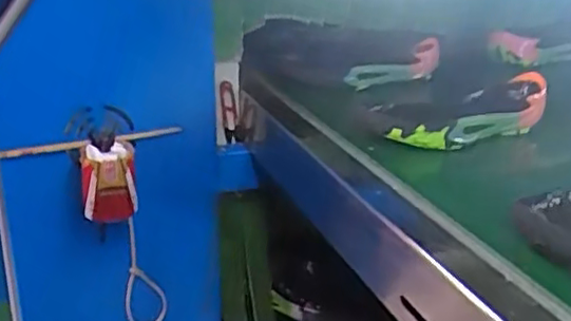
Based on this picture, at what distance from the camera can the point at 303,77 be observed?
916 millimetres

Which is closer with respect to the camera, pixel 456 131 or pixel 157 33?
pixel 456 131

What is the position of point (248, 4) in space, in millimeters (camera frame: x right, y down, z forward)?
(-50, -209, 896)

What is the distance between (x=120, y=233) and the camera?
906mm

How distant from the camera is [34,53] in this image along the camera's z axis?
1.080 meters

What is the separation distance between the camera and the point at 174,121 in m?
0.935

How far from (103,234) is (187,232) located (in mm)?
137

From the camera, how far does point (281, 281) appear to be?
106.3 centimetres

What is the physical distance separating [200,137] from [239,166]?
67mm

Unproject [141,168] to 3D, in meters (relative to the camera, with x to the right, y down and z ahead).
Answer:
(-0.204, 0.011, 0.955)

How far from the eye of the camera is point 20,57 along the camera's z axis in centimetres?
109.2

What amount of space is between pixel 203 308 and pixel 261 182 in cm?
22.8

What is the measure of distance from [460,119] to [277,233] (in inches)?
16.14

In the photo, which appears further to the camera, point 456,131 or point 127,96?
point 127,96

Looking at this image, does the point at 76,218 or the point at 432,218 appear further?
the point at 76,218

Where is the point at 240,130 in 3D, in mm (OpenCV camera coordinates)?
(-64, -42, 942)

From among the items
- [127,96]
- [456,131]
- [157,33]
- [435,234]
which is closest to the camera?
[435,234]

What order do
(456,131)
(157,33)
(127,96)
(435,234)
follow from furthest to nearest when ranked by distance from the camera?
(127,96) > (157,33) > (456,131) > (435,234)

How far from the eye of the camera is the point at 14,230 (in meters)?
0.901

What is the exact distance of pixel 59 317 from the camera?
0.948 meters

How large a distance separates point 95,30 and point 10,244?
0.328 m

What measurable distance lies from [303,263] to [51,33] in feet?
1.746

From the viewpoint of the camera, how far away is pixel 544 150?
1156mm
